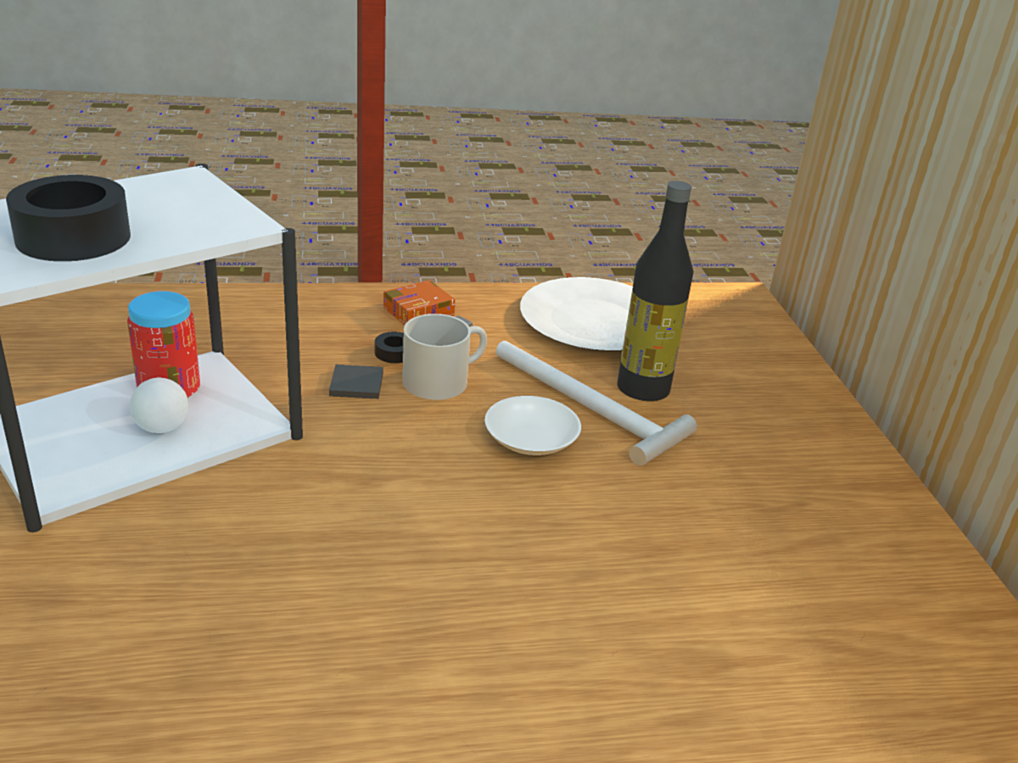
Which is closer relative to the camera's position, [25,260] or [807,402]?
[25,260]

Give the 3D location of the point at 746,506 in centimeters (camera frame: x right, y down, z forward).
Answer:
(28.6, 15.1, 120.9)

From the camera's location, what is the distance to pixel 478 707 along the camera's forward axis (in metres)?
0.93

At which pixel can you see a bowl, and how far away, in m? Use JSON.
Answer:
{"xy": [533, 425], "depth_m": 1.312}

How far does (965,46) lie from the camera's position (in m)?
1.21

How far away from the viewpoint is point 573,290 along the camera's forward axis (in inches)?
64.40

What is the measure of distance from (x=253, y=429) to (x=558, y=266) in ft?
7.19

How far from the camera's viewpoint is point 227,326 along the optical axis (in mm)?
1471

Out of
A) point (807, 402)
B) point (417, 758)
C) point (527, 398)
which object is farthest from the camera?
point (807, 402)

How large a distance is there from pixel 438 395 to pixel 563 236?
2.28m

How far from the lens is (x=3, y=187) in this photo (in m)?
3.52

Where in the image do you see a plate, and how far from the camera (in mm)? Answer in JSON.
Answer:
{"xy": [579, 311], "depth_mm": 1590}

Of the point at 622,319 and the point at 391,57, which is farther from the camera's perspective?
the point at 391,57

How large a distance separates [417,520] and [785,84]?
426.2 cm

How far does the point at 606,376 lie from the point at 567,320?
15.9cm

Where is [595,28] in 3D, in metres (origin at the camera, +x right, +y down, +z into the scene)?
(0.393, -1.611, 4.581)

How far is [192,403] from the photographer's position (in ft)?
4.19

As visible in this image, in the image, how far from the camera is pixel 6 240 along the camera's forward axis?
1034mm

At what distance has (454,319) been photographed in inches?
54.22
